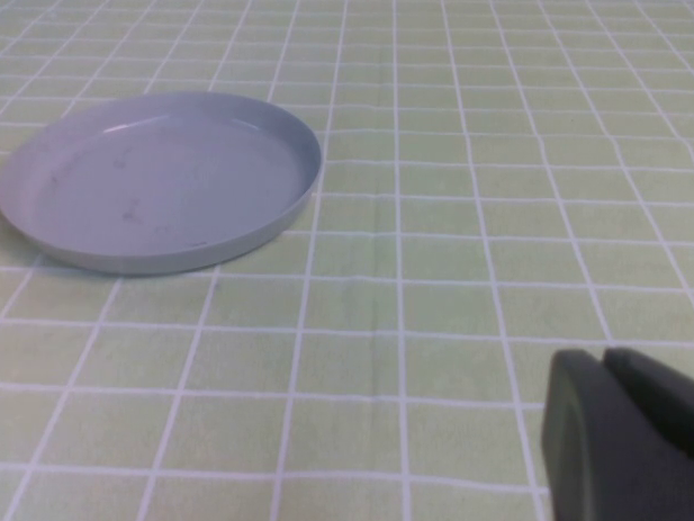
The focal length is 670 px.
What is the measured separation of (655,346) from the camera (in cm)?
32.7

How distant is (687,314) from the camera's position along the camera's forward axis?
345mm

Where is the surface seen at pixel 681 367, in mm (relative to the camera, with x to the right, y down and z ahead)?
(154, 49, 317)

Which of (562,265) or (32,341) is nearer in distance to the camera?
(32,341)

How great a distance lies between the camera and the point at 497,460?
0.273 metres

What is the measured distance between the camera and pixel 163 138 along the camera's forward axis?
0.459 metres

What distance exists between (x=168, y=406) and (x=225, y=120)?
248 millimetres

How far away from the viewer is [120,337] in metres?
0.318

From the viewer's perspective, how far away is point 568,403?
98mm

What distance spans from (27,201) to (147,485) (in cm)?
21.0

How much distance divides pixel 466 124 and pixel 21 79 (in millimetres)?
347

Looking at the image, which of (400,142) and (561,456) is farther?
(400,142)

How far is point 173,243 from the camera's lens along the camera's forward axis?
1.222 ft

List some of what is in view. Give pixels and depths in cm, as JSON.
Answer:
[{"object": "checked green cloth", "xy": [436, 274], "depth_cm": 36.2}, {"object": "grey-blue plate", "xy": [156, 182], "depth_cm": 41.8}]

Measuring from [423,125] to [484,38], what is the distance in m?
0.184

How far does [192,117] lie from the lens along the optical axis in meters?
0.478

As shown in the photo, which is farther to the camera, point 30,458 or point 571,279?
point 571,279

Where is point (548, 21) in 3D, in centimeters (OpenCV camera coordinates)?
(19.3, -22.9, 66.1)
